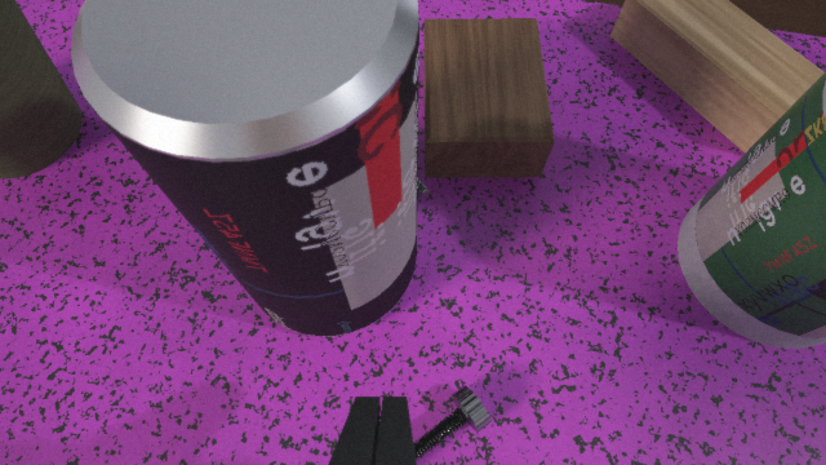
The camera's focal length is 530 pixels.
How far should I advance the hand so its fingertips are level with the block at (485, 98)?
4 in

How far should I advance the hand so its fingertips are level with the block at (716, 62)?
5 in

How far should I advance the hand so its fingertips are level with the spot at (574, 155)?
5 in

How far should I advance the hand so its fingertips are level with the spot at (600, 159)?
5 in

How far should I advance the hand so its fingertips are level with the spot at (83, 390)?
2 in

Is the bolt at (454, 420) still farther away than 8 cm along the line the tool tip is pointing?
no

